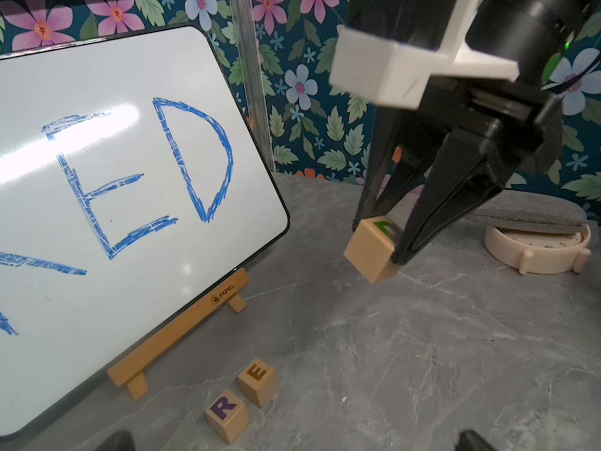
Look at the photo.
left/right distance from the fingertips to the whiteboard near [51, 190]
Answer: I'd say 0.251 m to the left.
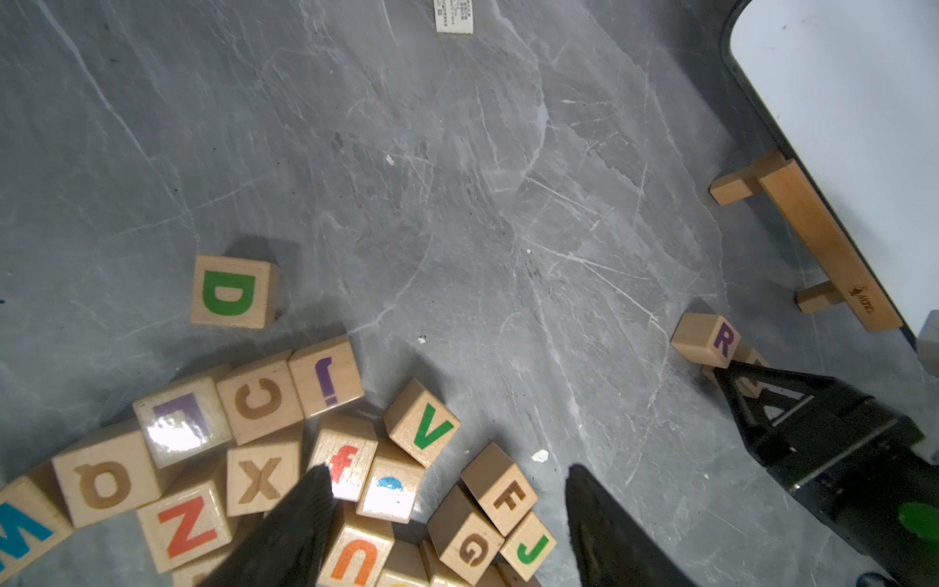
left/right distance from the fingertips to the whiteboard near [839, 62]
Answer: I'd say 0.240 m to the right.
